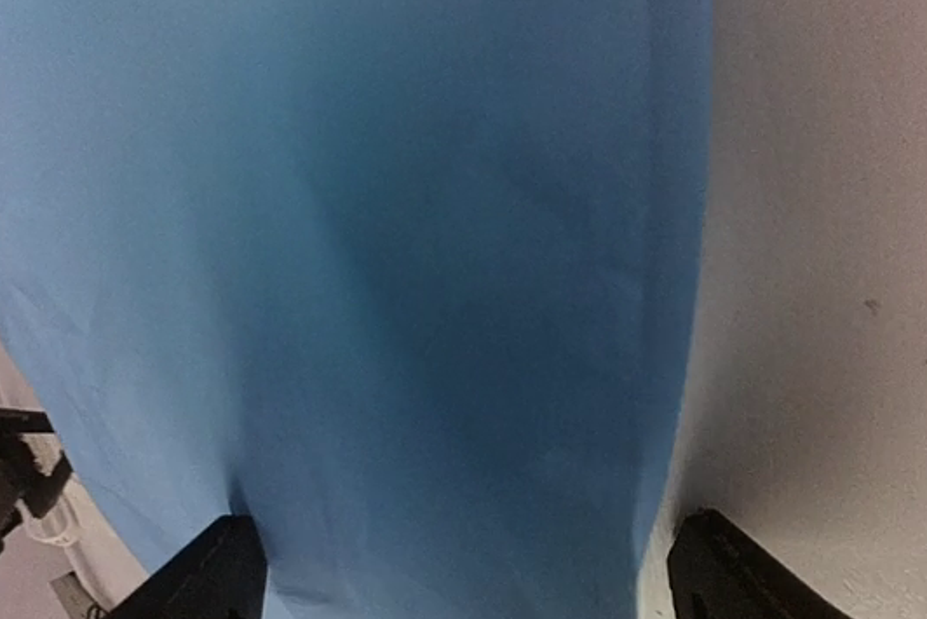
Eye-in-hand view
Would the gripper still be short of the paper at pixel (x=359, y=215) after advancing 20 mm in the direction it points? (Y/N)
Y.
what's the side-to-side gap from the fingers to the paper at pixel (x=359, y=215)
It comes to 2.1 cm left.
